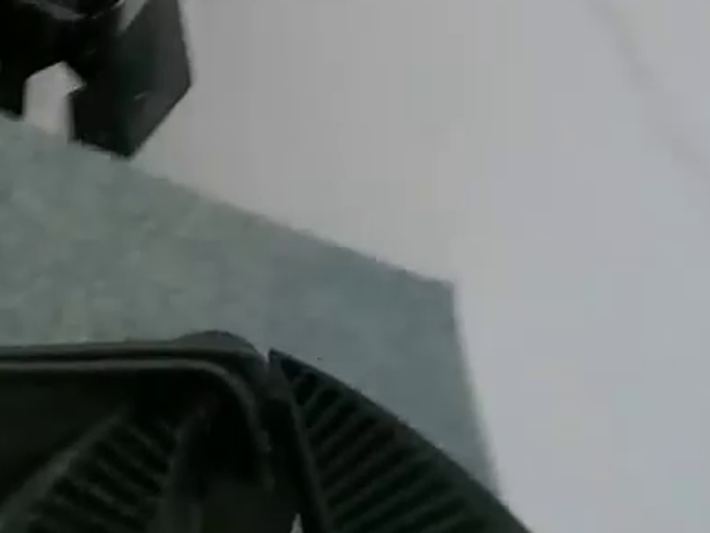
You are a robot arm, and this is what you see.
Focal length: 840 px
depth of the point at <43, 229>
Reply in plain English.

By my estimate, the point at <43, 229> is 479 mm from the camera.

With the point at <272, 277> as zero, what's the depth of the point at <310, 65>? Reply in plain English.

The point at <310, 65> is more remote from the camera than the point at <272, 277> by 150 mm.

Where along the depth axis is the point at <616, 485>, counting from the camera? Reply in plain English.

The point at <616, 485> has a depth from the camera of 463 mm.

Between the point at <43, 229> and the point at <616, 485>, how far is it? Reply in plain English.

The real-world distance between the point at <616, 485> and the point at <43, 229> is approximately 350 mm.

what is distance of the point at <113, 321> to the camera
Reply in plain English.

The depth at the point at <113, 321> is 478 mm.

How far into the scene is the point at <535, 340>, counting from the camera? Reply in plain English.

The depth of the point at <535, 340> is 511 mm.

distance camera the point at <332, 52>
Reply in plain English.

The point at <332, 52> sits 708 mm from the camera.

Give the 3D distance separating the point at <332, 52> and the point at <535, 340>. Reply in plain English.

The distance separating the point at <332, 52> and the point at <535, 340> is roughly 326 mm.

